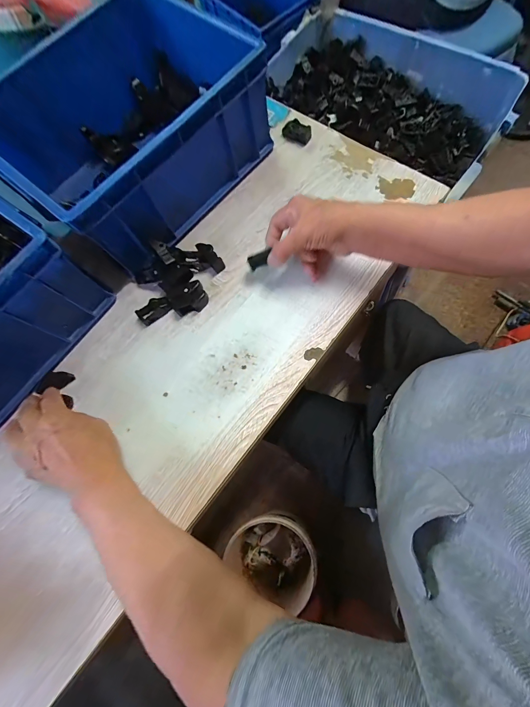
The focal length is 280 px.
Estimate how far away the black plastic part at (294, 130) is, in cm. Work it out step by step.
Endpoints: (284, 125), (310, 140)
Real size ≈ 5.0 cm
Size in the image = sqrt((310 - 284)^2 + (140 - 125)^2) = 30 px
Distance from the camera = focal length * real size / size in the image = 280 * 5.0 / 30 = 46.7 cm
